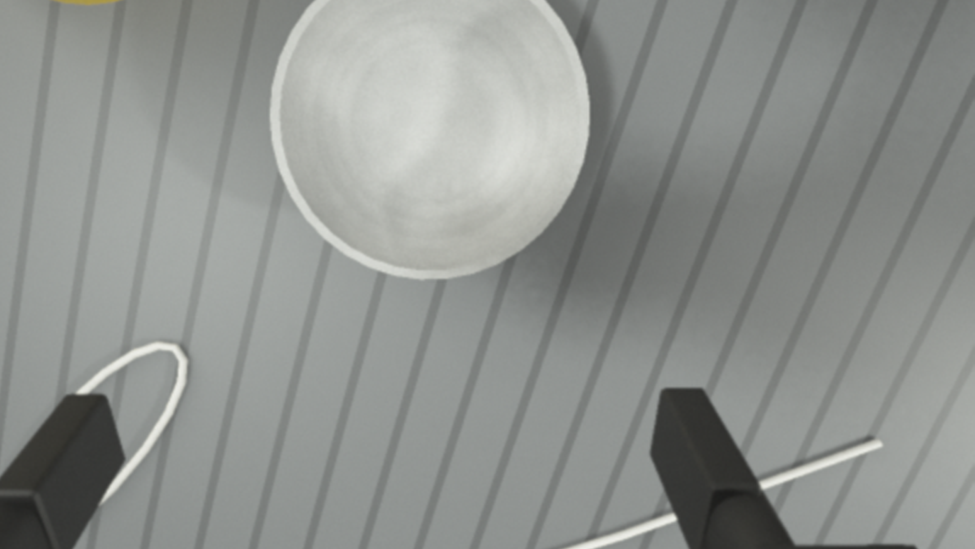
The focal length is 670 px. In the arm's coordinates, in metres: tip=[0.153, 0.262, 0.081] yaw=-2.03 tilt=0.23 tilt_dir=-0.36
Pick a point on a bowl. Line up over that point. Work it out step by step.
Bowl: at (430, 114)
Going straight down, the gripper lands at: (418, 272)
Gap right in the image ~ 0.004 m
Gap up in the image ~ 0.051 m
Image right, in the arm's axes = (cos(yaw), sin(yaw)) = (cos(-2.03), sin(-2.03)) = (-0.443, -0.896)
Image up, in the arm's axes = (-sin(yaw), cos(yaw)) = (0.896, -0.443)
Move = gap right * image right + gap up * image up = 0.004 * (-0.443, -0.896) + 0.051 * (0.896, -0.443) = (0.044, -0.026) m
New position = tip + move = (0.153, 0.262) + (0.044, -0.026) = (0.197, 0.236) m
Length of the move = sqrt(0.044**2 + (-0.026)**2) = 0.051 m
Lined up before the move (within 0.02 m)? 0.051 >= 0.02, so no
